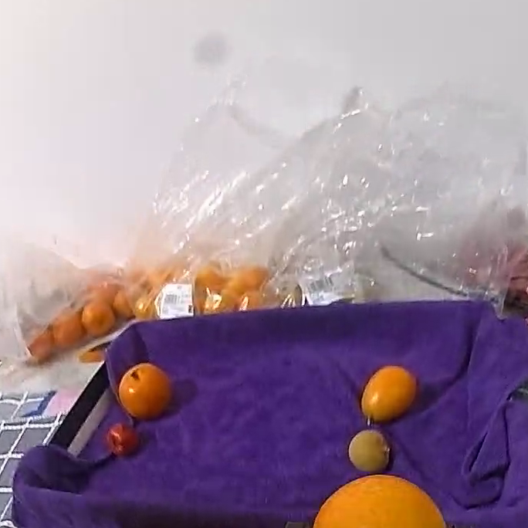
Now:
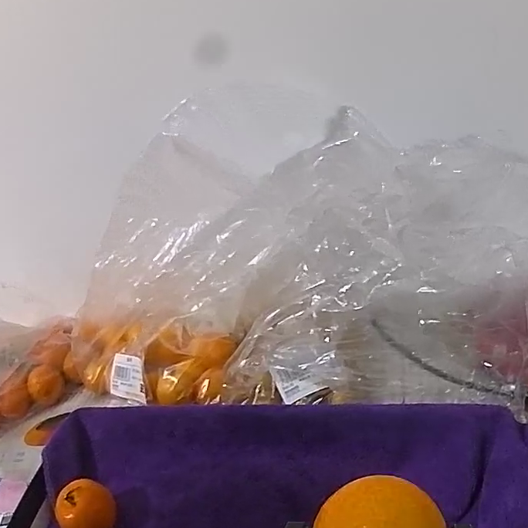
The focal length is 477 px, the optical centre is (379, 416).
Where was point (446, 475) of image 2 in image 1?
[442, 351]
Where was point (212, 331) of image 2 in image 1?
[250, 261]
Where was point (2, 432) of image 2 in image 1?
[57, 357]
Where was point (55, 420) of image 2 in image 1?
[107, 343]
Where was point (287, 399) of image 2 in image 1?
[314, 304]
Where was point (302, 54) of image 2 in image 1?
[323, 46]
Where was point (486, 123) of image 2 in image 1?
[469, 98]
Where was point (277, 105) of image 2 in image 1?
[303, 85]
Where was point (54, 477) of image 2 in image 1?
[115, 370]
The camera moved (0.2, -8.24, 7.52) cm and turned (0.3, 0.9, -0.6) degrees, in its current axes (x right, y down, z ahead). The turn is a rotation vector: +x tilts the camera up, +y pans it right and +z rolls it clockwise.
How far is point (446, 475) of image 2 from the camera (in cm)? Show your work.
Same point in image 1: (442, 351)
Lens distortion: small
With the camera's turn undone = (442, 351) rotated by (-0.3, -0.9, 0.6) degrees = (435, 354)
Shift in y = 354 - 475 = -121 px
Pixels from centre = 354 - 416 = -62 px
Depth = (focal length · move down - pixels from centre · move ahead) / shift = (477 · (-8.24) - (-62) · 7.52) / (-121) = (-3930.48 - (-466.24)) / (-121) = -3464.24 / (-121) = 28.6 cm
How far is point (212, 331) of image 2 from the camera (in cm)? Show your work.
Same point in image 1: (250, 261)
Lens distortion: too large to triangulate
Depth by eye ≈ 37.2 cm
